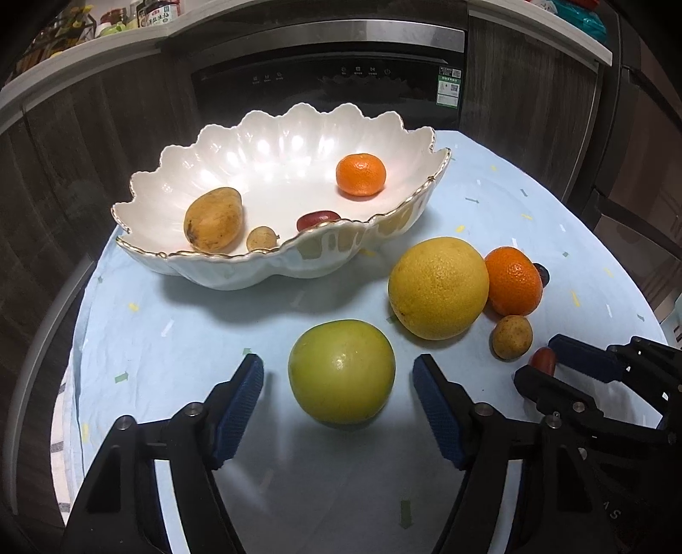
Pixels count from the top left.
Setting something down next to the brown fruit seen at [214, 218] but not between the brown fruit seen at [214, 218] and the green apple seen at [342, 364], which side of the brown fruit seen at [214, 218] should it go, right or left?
left
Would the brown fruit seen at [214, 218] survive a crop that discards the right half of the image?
yes
